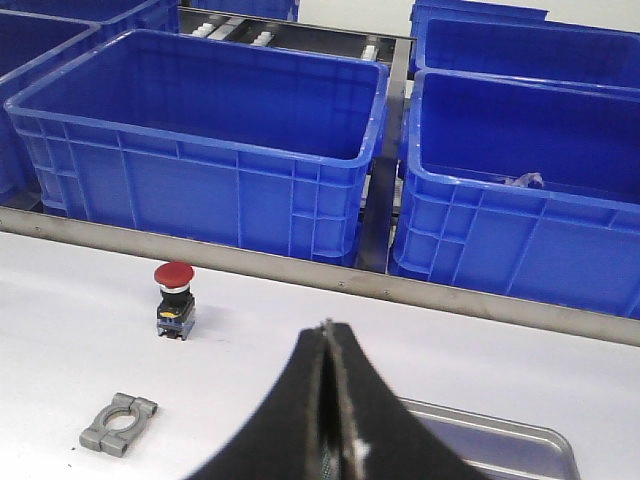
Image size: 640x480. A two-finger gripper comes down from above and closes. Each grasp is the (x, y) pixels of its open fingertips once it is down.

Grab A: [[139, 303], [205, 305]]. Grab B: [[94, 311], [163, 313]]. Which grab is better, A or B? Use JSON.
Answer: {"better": "A", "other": "slips"}

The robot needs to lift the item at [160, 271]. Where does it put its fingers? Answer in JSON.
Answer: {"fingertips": [[145, 300], [205, 294]]}

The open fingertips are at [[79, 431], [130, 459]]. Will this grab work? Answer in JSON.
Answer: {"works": true}

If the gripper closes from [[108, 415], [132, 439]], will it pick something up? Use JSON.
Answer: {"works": false, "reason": "too_narrow"}

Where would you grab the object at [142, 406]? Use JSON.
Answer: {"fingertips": [[87, 416], [153, 437]]}

